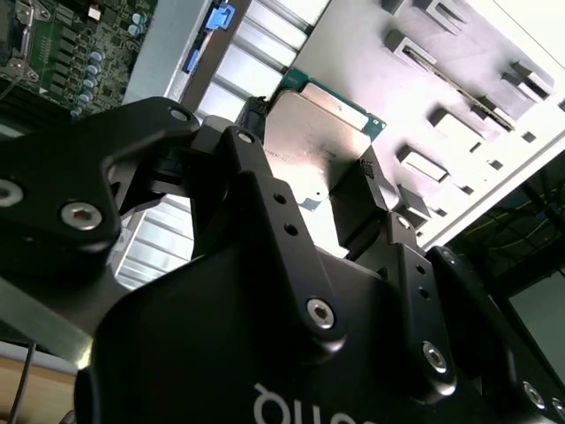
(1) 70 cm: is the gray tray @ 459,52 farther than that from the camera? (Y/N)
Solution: N.
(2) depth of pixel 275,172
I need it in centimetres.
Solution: 15.4 cm.
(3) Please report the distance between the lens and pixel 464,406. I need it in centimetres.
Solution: 7.8 cm.
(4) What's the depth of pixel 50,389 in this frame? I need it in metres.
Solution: 1.091 m.
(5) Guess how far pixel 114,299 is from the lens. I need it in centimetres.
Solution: 6.6 cm.
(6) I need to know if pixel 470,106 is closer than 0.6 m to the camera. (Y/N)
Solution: Y.
